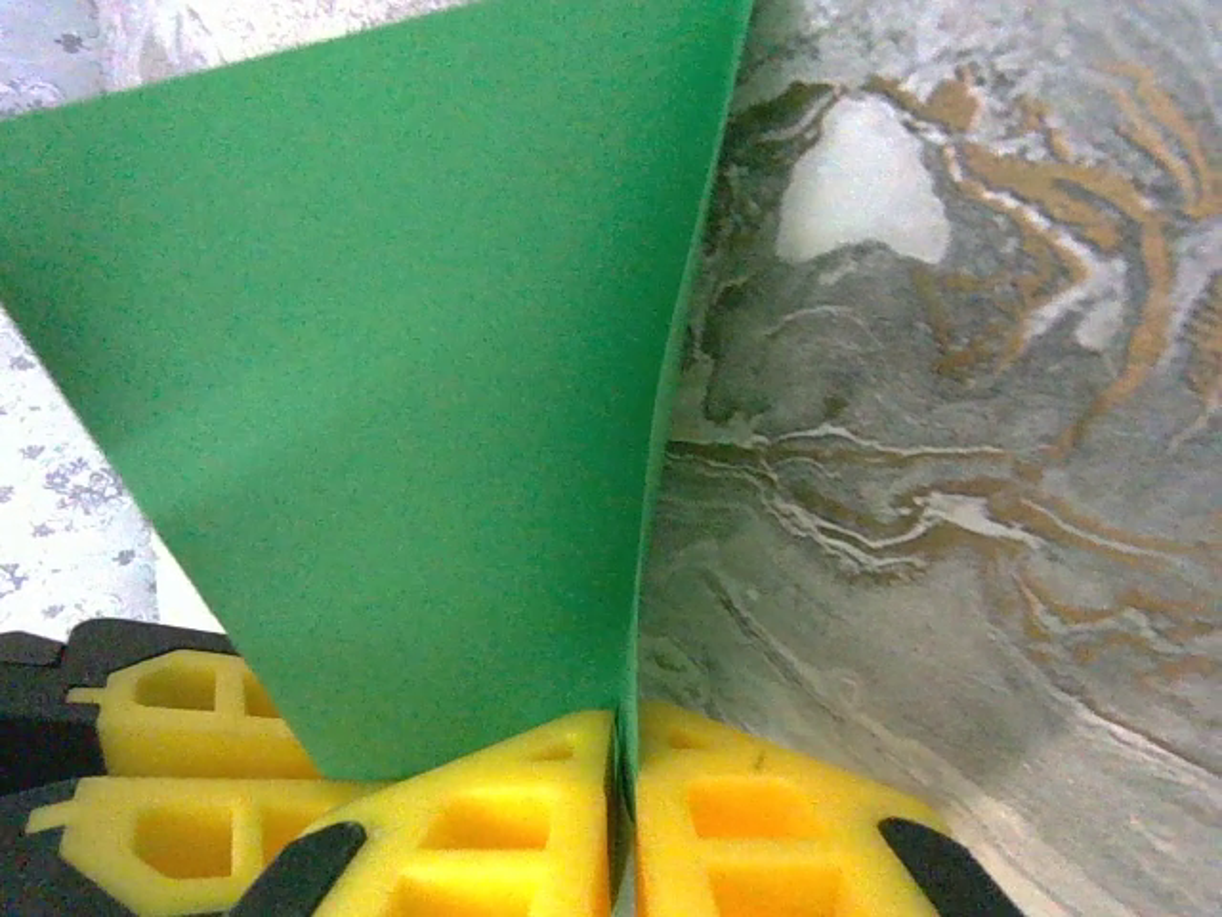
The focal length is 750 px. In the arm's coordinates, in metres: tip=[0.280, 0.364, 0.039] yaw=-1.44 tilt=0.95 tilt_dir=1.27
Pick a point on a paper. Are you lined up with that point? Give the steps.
Paper: at (403, 344)
Going straight down, the gripper lands at: (732, 698)
Offset right in the image ≈ -0.007 m
Offset up in the image ≈ 0.049 m
Image right, in the arm's axes = (cos(yaw), sin(yaw)) = (cos(-1.44), sin(-1.44)) = (0.130, -0.991)
Image up, in the arm's axes = (-sin(yaw), cos(yaw)) = (0.991, 0.130)
Move = offset right × image right + offset up × image up = -0.007 × (0.130, -0.991) + 0.049 × (0.991, 0.130) = (0.048, 0.013) m
Target = tip + move = (0.280, 0.364) + (0.048, 0.013) = (0.328, 0.377) m
Distance to move = √(0.048² + 0.013²) = 0.050 m
Lined up (within 0.02 m)? 0.050 ≥ 0.02, so no
